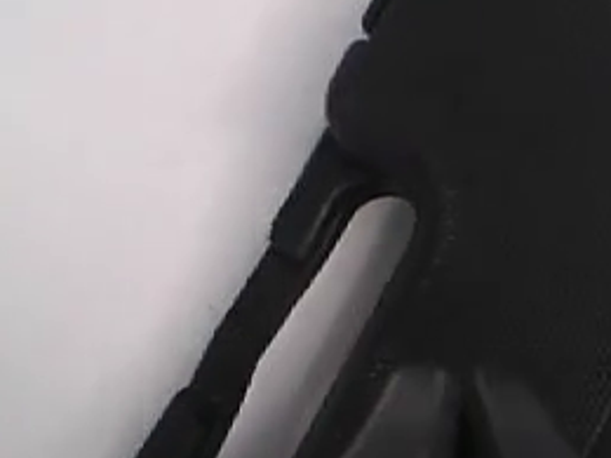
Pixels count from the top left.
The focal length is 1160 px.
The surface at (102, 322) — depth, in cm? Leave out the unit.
34.9
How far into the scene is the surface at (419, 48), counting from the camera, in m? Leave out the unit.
0.280
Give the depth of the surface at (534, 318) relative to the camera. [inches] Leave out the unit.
10.1
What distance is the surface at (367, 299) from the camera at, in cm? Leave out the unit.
32.6
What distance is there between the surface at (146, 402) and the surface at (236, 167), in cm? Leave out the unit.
7.2
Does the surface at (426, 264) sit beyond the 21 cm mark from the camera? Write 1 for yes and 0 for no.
1
